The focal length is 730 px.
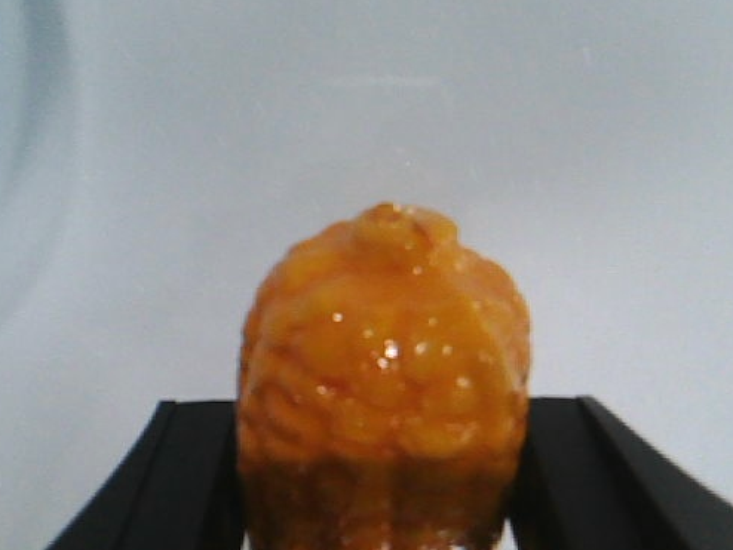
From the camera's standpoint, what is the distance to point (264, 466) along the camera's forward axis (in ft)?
0.32

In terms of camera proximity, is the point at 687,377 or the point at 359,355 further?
the point at 687,377

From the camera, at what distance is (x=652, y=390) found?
0.658 ft

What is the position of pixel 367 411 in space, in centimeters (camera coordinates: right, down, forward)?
(0.0, 1.7, 9.0)

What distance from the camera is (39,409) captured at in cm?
20.5

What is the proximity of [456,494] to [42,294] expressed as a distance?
0.14 m

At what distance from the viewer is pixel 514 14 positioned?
178 mm

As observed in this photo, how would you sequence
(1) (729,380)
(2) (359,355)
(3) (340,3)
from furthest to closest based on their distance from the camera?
1. (1) (729,380)
2. (3) (340,3)
3. (2) (359,355)

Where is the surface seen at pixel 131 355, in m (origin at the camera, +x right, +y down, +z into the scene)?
(-0.064, 0.022, 0.201)

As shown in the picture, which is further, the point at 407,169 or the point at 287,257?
the point at 407,169

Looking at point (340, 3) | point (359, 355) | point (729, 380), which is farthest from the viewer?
point (729, 380)

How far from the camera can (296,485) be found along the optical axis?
0.313 feet

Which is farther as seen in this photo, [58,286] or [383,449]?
[58,286]

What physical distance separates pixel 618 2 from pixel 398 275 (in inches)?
4.65

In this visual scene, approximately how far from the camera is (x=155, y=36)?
0.592 ft

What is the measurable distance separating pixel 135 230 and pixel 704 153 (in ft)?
0.48

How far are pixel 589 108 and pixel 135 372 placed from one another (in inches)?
5.47

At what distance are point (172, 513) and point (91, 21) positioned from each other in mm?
137

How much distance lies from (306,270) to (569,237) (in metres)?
0.11

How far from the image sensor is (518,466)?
107 mm

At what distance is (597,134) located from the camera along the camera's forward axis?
0.606 ft

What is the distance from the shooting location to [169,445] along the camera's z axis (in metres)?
0.10

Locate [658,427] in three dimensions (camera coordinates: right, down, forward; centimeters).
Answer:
(8.0, 4.2, 20.3)
